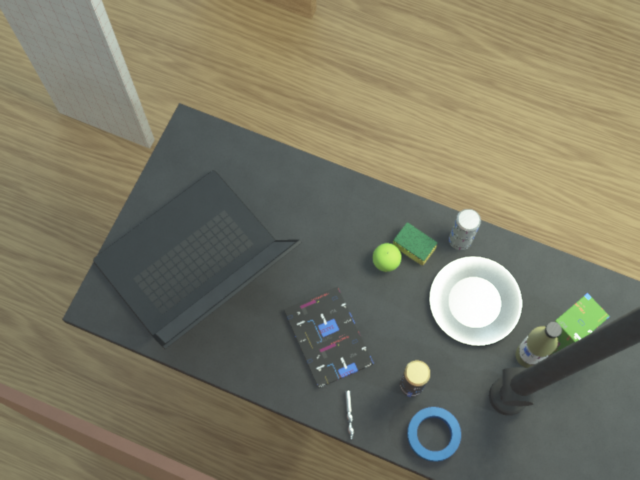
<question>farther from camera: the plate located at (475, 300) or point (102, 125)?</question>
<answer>Point (102, 125)</answer>
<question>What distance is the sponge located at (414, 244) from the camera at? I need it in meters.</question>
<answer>2.08 m</answer>
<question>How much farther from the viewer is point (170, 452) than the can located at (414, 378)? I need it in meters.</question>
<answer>0.82 m</answer>
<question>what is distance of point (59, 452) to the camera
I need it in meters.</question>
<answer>2.70 m</answer>
